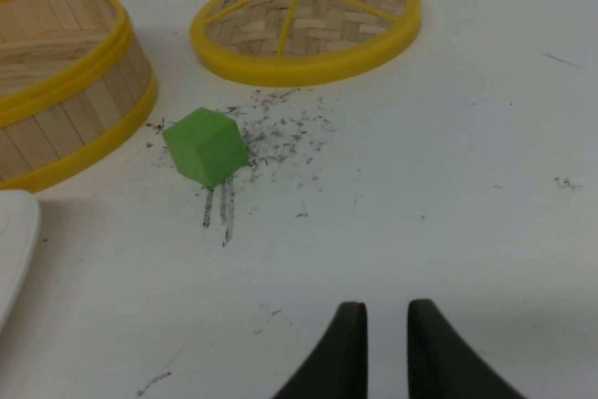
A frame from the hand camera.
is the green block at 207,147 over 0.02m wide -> yes
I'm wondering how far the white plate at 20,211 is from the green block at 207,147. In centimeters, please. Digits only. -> 11.3
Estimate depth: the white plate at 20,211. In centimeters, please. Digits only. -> 29.5
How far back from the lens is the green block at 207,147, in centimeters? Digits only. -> 31.1
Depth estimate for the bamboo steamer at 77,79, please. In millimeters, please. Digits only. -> 329
